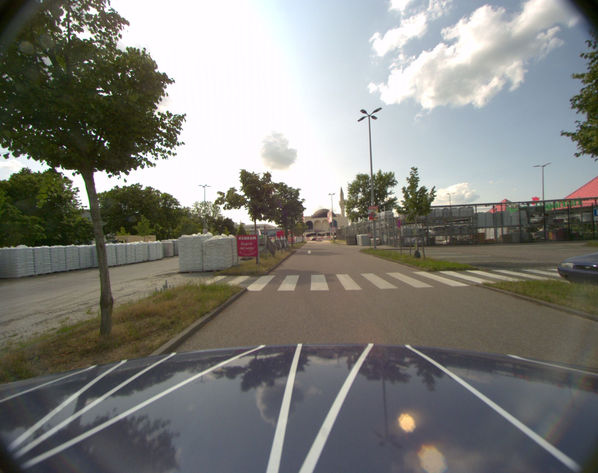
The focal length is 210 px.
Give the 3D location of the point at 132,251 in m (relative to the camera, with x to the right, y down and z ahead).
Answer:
(-14.71, 1.13, 18.46)

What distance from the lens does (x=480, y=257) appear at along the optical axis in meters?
13.0

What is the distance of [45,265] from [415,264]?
22184 mm

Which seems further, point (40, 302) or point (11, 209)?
point (11, 209)

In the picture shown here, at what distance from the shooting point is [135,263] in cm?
1872

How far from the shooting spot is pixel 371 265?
11.6 metres

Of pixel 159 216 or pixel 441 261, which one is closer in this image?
pixel 441 261

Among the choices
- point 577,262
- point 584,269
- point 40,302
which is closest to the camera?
point 584,269

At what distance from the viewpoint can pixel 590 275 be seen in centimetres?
491

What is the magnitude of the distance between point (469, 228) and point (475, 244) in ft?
6.38

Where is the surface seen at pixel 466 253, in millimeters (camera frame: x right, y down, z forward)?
(12358, 1127, 15641)

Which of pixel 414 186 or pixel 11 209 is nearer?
pixel 414 186

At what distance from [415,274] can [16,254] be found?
70.5 feet

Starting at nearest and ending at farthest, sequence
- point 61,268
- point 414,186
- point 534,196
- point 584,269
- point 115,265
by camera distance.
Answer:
1. point 584,269
2. point 414,186
3. point 61,268
4. point 115,265
5. point 534,196

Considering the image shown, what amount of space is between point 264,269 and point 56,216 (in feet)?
216

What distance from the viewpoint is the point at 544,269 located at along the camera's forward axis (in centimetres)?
875

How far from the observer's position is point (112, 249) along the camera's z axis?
16735mm

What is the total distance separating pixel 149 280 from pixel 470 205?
102ft

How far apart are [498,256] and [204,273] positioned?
58.5 feet

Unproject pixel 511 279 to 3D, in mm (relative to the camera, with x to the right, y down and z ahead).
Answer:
(7113, 1371, 7073)

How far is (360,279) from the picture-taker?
809 centimetres

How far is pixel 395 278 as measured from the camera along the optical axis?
7.93 metres

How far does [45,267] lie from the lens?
530 inches
